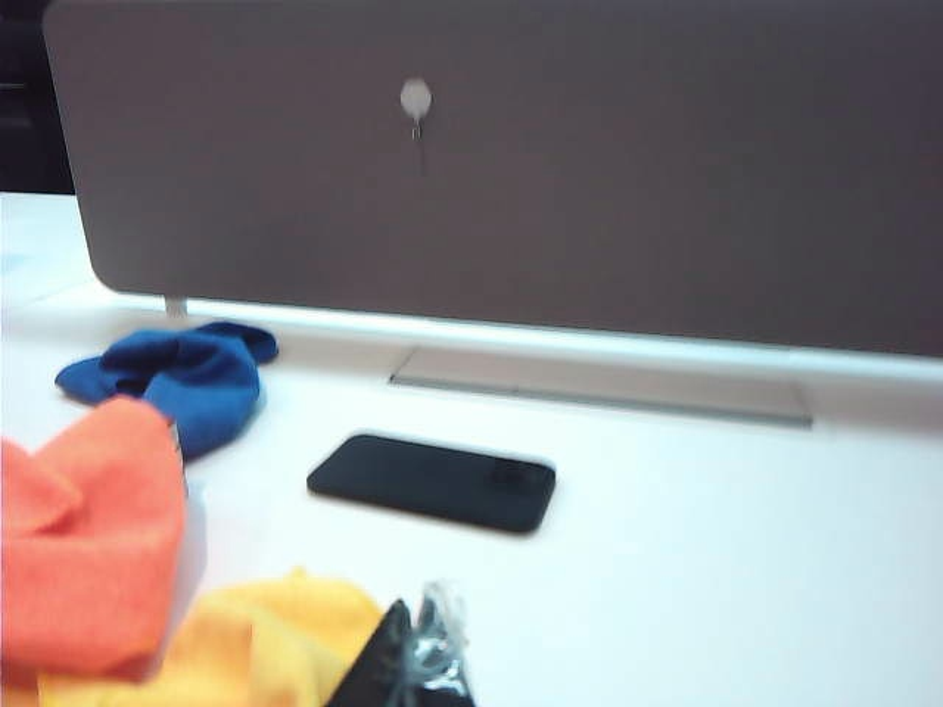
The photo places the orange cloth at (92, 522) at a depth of 35.9 cm.
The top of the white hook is 25.9 cm above the table.
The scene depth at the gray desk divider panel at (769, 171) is 60.6 cm.
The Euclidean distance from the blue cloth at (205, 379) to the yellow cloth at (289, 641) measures 35.1 cm.
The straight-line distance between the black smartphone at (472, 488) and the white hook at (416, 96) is 39.7 cm.
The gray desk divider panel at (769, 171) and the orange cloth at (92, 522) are 58.6 cm apart.
